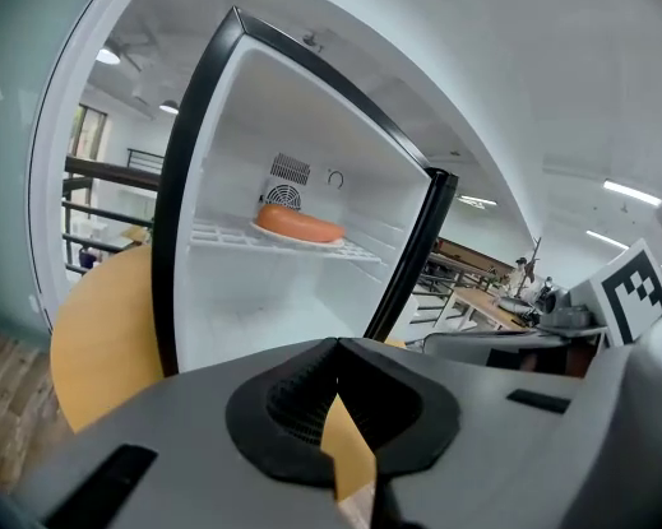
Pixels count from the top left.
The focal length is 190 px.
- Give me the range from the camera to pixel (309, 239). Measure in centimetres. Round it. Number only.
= 29
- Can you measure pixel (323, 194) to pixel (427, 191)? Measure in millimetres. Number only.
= 242
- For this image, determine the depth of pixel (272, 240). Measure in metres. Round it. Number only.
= 0.26
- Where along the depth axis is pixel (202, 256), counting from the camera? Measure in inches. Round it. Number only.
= 13
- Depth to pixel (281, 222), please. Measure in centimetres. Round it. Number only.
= 26
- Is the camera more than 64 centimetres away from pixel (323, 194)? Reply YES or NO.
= NO
